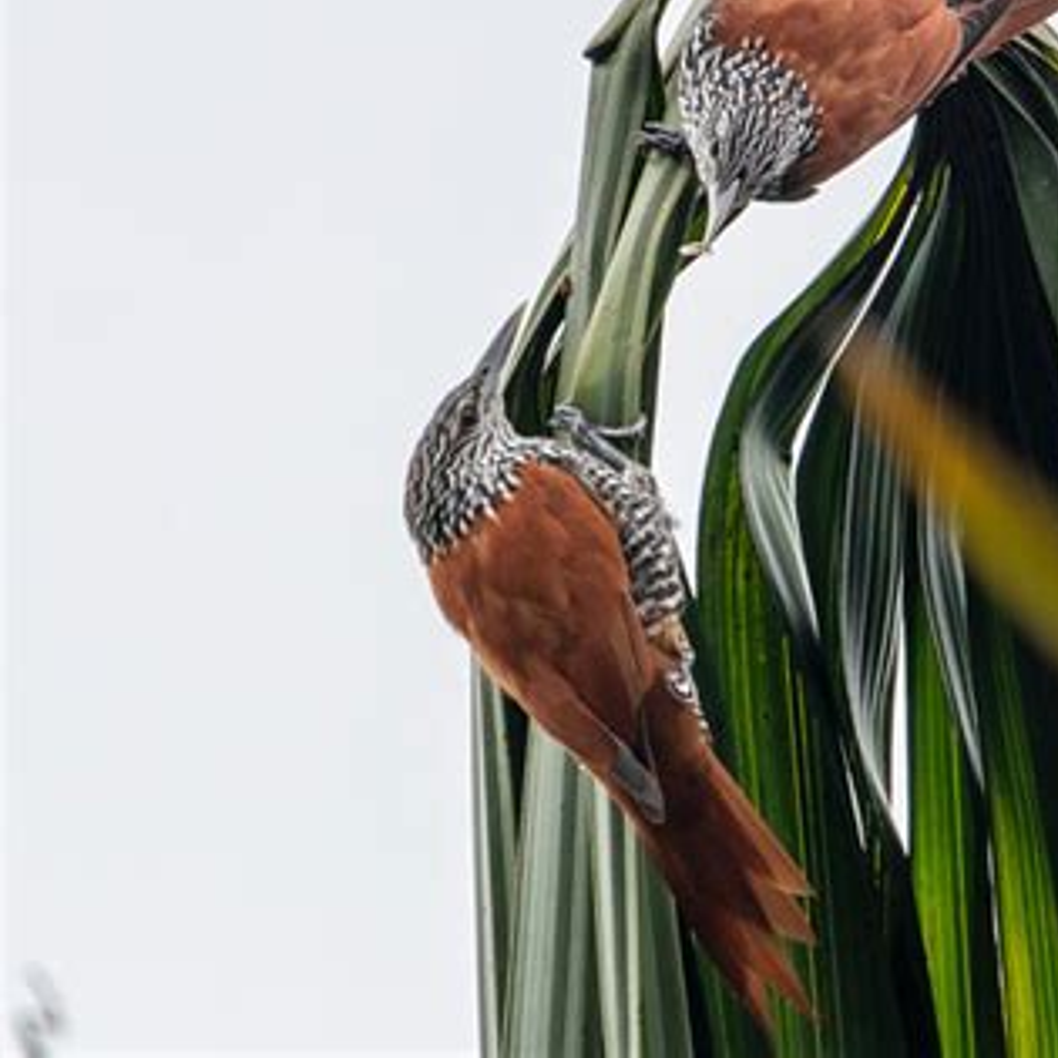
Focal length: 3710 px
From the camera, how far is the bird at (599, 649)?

92cm or so.

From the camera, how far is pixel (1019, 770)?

94cm or so.

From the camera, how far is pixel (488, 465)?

97cm or so.

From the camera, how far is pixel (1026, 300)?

99cm or so.

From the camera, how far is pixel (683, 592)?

98cm or so.

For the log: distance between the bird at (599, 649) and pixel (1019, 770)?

Just about 11cm.

